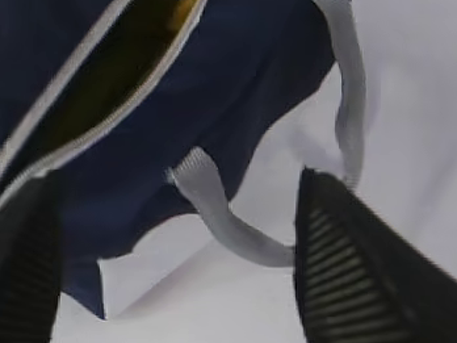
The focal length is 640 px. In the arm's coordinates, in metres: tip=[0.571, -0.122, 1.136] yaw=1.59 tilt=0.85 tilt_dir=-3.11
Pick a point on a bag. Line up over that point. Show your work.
Bag: pixel (183, 86)
Spot straight below the gripper: (175, 328)
Offset right in the image ≈ 0.005 m
Offset up in the image ≈ 0.091 m
Image right, in the arm's axes = (cos(yaw), sin(yaw)) = (cos(1.59), sin(1.59)) = (-0.019, 1.000)
Image up, in the arm's axes = (-sin(yaw), cos(yaw)) = (-1.000, -0.019)
Move = offset right × image right + offset up × image up = 0.005 × (-0.019, 1.000) + 0.091 × (-1.000, -0.019) = (-0.091, 0.003) m
New position = tip + move = (0.571, -0.122) + (-0.091, 0.003) = (0.480, -0.119) m
Distance to move = √((-0.091)² + 0.003²) = 0.091 m
Lined up already (within 0.02 m)? 0.091 ≥ 0.02, so no
